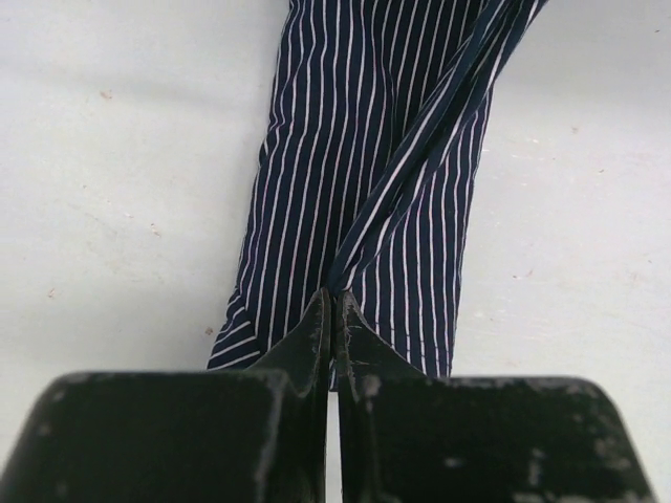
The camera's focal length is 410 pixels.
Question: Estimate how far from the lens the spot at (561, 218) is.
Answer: 8.0 inches

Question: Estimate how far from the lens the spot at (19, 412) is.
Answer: 8.6 inches

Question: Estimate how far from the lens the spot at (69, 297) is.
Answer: 8.5 inches

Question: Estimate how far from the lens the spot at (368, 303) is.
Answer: 8.0 inches

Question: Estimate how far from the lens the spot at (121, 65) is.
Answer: 8.3 inches

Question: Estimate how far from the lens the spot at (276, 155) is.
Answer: 8.2 inches

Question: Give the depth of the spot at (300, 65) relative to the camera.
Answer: 8.1 inches

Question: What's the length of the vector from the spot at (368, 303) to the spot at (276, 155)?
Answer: 3.5 inches

